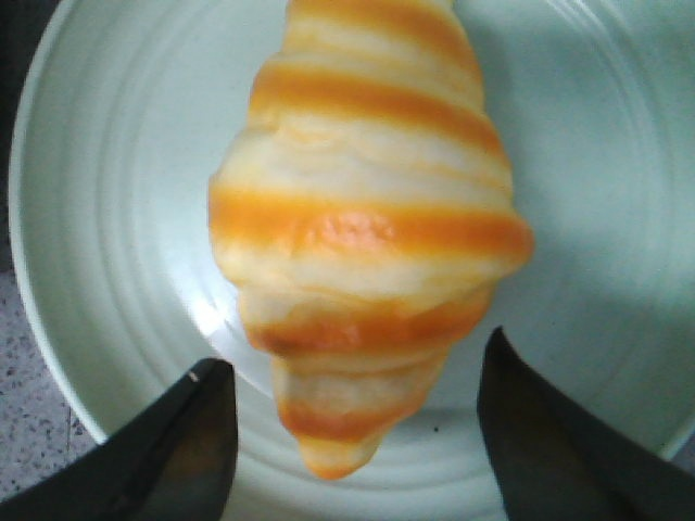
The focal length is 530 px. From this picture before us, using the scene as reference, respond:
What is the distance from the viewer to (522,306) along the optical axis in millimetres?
163

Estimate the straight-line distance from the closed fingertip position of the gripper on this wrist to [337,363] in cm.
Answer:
1.1

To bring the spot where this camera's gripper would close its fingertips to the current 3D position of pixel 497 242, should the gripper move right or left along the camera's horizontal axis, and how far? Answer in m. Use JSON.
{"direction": "right", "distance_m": 0.032}

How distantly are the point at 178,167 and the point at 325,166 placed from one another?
6.5 cm

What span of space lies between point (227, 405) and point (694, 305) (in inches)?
4.94

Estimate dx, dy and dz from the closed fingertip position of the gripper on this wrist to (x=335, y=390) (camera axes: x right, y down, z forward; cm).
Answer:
(-0.5, 0.3, 1.4)

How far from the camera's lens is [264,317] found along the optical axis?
126 millimetres

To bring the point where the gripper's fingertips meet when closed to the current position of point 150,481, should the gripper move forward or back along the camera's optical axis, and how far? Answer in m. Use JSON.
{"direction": "back", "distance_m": 0.043}

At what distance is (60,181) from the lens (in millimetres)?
150

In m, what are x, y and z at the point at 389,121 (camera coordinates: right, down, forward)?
(0.010, -0.028, 0.118)

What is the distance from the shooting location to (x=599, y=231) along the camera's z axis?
16.1cm

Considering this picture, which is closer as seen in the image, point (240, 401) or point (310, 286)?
point (310, 286)

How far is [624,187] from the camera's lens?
159 millimetres

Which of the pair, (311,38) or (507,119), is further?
(507,119)

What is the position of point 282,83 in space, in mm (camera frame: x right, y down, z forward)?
(-14, -38, 124)

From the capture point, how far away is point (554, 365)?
0.527ft

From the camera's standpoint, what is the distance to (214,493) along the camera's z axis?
0.102 meters

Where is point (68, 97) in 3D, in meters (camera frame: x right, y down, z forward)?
(-0.075, -0.041, 0.148)

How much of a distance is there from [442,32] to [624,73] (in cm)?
6.3

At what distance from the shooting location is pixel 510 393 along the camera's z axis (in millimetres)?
96

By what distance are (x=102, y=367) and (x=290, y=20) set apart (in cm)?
10.6

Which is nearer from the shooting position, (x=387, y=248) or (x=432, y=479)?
(x=387, y=248)

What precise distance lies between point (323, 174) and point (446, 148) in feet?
0.092

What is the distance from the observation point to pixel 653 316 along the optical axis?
0.152 metres

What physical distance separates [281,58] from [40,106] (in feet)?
0.222
